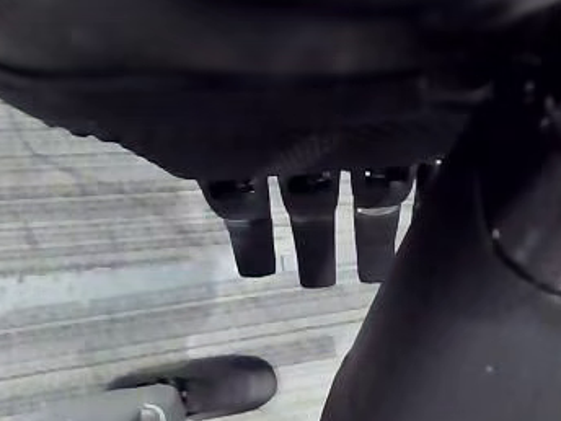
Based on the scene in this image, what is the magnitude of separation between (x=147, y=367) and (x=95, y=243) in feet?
0.50

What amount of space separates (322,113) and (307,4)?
0.76 inches

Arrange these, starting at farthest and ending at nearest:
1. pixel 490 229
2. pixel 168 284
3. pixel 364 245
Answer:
pixel 168 284
pixel 364 245
pixel 490 229

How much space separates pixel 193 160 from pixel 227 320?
21.04 inches

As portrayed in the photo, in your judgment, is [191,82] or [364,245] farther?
[364,245]

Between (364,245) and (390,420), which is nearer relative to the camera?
(390,420)

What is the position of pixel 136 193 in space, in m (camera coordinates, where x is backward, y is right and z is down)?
(-0.614, -0.162, -0.016)

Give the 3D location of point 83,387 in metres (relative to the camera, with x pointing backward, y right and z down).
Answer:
(-0.576, -0.220, 0.201)

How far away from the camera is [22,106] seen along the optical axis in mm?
76

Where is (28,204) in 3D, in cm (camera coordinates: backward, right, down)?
(-60.4, -27.3, -0.1)

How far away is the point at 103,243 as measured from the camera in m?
0.60

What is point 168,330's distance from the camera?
23.27 inches

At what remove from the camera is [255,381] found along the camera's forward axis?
0.56 metres

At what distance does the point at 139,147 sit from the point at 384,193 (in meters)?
0.07

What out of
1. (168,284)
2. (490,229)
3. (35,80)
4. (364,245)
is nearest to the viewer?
(490,229)

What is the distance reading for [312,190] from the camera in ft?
0.47

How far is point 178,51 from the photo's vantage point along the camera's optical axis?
5.7 centimetres

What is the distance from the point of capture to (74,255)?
598 mm

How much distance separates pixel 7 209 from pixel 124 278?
5.53 inches

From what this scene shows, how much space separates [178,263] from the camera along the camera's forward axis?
1.984ft

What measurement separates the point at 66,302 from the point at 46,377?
0.09 m

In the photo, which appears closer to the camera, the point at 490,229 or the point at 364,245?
the point at 490,229

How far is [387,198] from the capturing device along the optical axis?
0.14 meters
